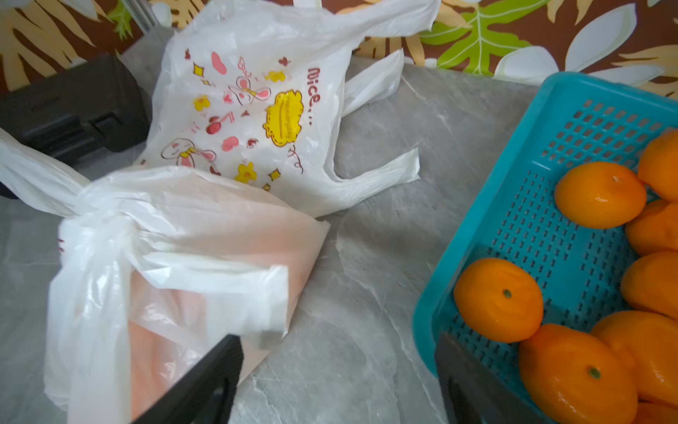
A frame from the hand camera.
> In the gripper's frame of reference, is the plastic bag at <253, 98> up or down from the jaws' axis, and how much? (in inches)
Move 3 inches up.
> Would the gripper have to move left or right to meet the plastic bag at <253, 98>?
I'd say left.
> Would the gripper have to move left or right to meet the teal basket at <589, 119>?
I'd say right.
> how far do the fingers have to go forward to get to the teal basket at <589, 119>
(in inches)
About 9 inches, forward only.
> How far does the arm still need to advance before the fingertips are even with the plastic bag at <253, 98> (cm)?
About 37 centimeters along the axis.
